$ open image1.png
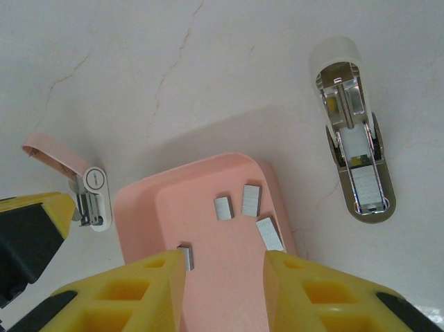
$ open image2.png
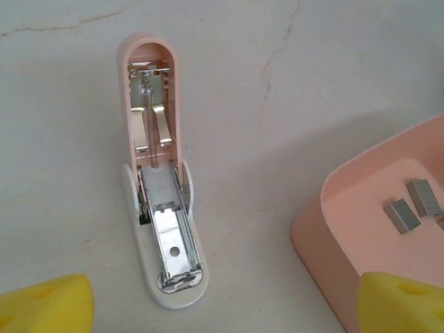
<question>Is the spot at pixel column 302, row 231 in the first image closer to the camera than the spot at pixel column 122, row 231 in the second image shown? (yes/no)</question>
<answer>No</answer>
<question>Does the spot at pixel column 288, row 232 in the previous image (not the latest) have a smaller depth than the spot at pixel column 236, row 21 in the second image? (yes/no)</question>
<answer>Yes</answer>
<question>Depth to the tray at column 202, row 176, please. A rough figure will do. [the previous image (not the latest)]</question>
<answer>0.22 metres</answer>
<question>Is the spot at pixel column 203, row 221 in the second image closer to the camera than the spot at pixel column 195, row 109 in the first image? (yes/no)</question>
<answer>Yes</answer>
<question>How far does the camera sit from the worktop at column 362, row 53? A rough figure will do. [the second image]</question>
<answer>0.27 metres</answer>
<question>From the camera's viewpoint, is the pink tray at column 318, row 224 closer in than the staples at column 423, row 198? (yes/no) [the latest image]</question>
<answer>Yes</answer>
